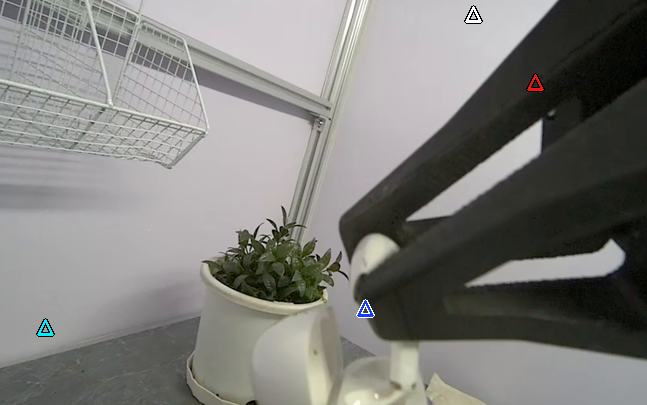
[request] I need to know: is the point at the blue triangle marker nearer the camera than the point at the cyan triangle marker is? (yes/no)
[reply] Yes.
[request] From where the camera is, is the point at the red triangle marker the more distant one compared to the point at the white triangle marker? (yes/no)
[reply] No.
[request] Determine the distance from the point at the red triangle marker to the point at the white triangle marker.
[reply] 31.9 inches.
